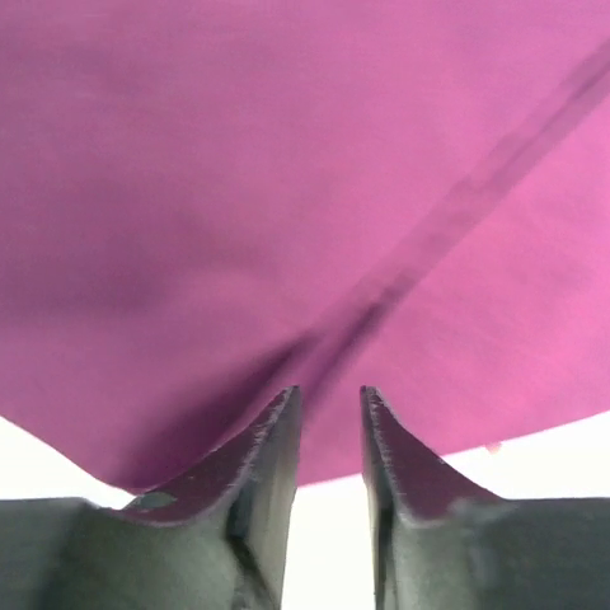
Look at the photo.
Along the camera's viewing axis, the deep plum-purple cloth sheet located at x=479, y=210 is twenty-four centimetres out.
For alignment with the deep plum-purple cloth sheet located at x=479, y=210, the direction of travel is right.
